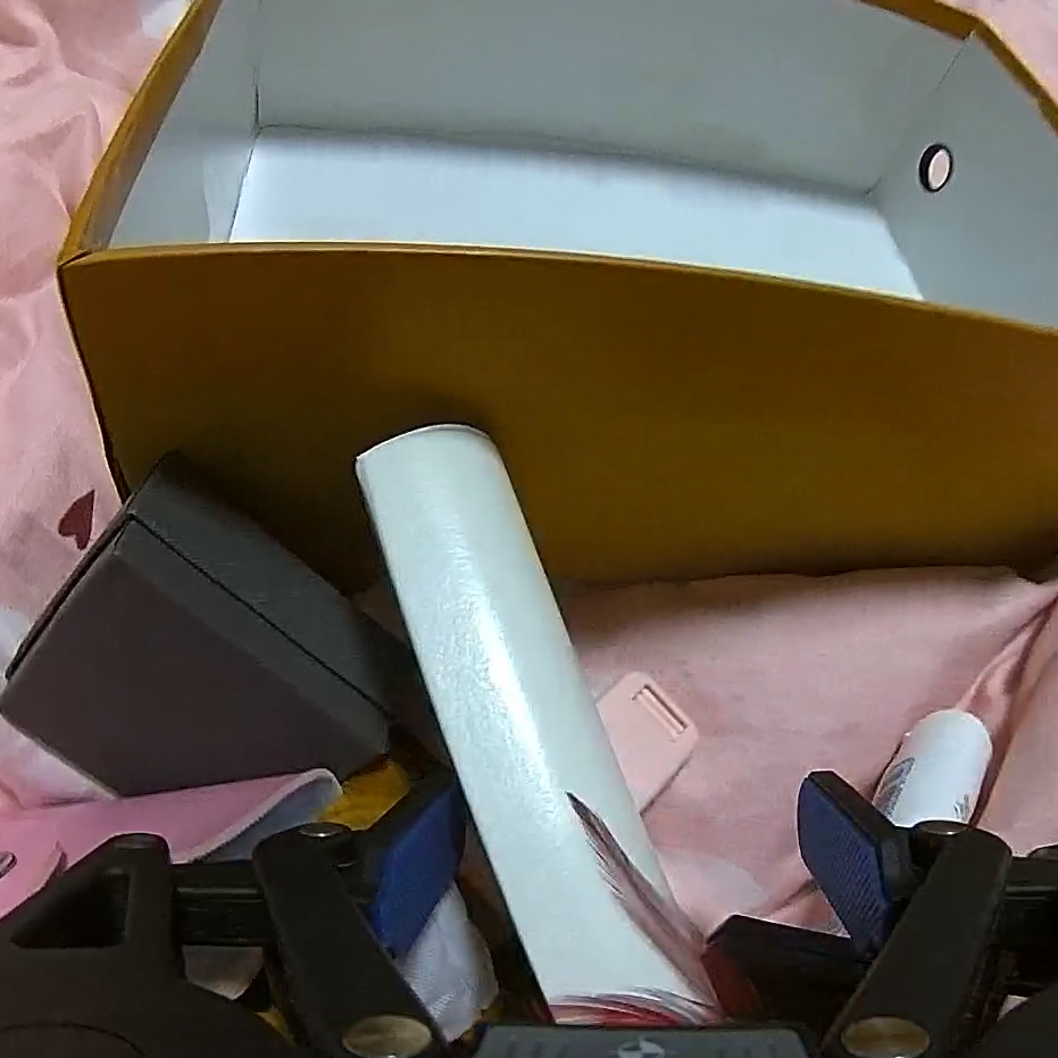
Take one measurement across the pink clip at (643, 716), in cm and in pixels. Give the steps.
True span ≈ 3.1 cm
Opposite edges: (625, 674), (672, 781)
Span in the image = sqrt((672 - 625)^2 + (781 - 674)^2) = 117 px
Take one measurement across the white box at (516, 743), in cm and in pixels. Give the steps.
True span ≈ 2.6 cm
Opposite edges: (454, 768), (597, 711)
Span in the image = sqrt((597 - 454)^2 + (768 - 711)^2) = 154 px
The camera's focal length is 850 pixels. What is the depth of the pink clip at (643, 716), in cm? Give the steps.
Depth = focal length * true span / span in the image = 850 * 3.1 / 117 = 22.5 cm
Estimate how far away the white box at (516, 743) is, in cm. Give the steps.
Depth = focal length * true span / span in the image = 850 * 2.6 / 154 = 14.4 cm
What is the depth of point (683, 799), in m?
0.223
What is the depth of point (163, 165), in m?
0.156
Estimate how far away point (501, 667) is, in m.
0.142
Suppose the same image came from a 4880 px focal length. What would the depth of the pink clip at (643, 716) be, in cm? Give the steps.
Depth = focal length * true span / span in the image = 4880 * 3.1 / 117 = 129.3 cm
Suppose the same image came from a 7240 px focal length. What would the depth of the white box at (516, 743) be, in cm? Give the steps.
Depth = focal length * true span / span in the image = 7240 * 2.6 / 154 = 122.2 cm
